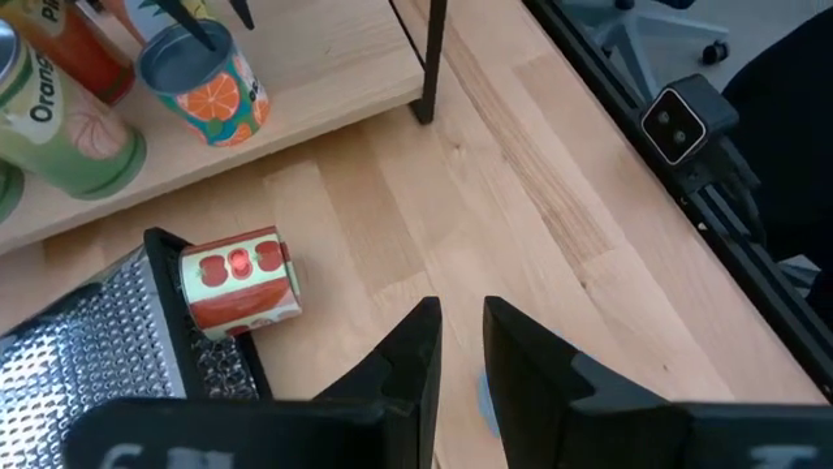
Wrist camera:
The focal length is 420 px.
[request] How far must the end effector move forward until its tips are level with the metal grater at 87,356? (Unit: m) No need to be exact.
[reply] Approx. 0.10 m.
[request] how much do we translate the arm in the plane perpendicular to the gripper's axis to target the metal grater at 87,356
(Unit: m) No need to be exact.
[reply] Left: 0.20 m and down: 0.09 m.
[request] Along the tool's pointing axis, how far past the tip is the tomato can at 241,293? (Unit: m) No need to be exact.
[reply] Approx. 0.13 m.
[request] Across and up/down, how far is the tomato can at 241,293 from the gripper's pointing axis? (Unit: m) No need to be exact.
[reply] Left: 0.12 m and down: 0.06 m.
